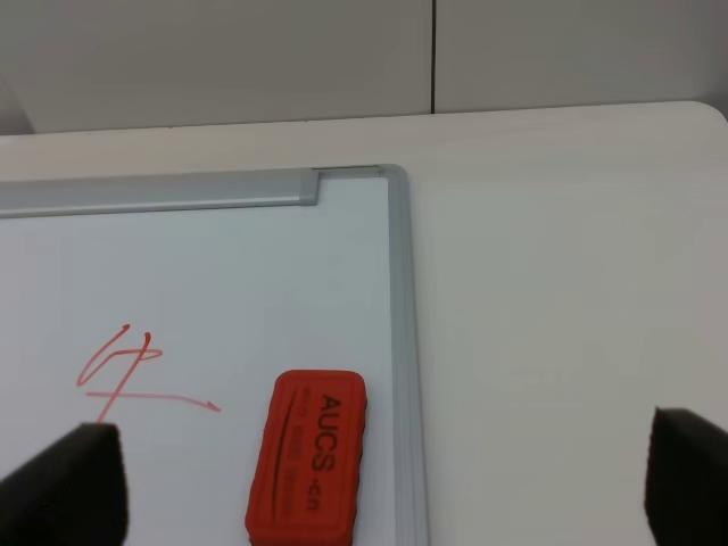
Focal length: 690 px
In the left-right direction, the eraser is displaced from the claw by 1 in to the left.
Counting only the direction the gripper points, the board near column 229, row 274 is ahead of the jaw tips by 15 in.
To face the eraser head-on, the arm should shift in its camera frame down.
